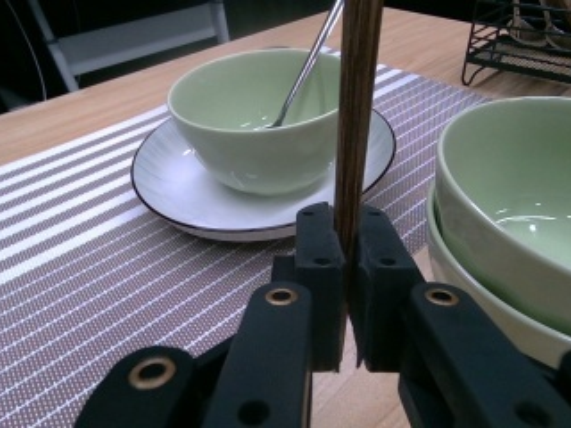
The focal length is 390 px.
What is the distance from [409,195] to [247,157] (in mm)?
118

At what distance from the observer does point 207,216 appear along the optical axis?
25.2 cm

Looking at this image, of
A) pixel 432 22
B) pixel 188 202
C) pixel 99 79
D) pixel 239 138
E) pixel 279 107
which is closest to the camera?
pixel 239 138

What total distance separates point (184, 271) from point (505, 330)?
168 mm

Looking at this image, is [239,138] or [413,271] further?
[239,138]

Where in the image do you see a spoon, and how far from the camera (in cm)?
(306, 68), 27.5 cm

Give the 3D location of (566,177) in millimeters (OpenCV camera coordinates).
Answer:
(137, -18, 182)

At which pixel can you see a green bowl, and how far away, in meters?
(256, 115), 0.296 meters

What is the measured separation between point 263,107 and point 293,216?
0.10 metres

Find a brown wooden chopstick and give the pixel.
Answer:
(357,115)

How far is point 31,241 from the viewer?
0.26 meters

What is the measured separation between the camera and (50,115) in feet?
1.35

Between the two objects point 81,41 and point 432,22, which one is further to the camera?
point 81,41

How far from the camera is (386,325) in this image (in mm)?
75

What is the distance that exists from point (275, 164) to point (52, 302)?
5.79 inches

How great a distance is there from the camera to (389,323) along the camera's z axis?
7.5cm

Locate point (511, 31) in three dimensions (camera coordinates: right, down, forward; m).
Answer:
(0.223, -0.181, 0.371)

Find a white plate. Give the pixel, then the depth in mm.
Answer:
(179, 191), 272 mm

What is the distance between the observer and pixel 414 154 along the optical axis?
0.980ft

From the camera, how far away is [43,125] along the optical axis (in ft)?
1.29

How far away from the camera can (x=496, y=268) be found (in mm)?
118
